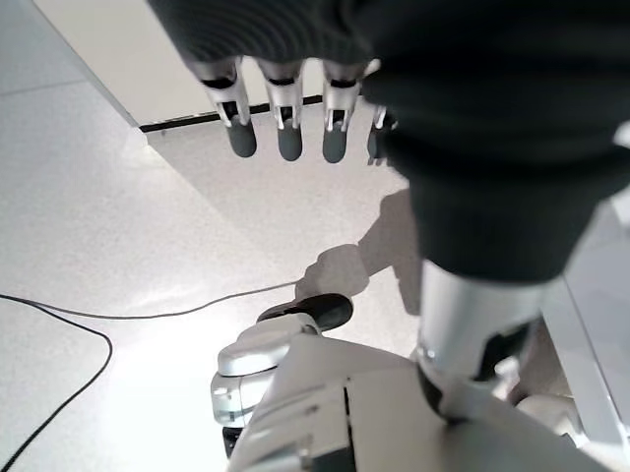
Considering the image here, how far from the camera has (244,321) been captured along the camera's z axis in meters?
0.692

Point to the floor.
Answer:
(89,236)

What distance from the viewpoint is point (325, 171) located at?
72.3cm

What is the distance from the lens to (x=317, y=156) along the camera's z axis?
2.384 ft
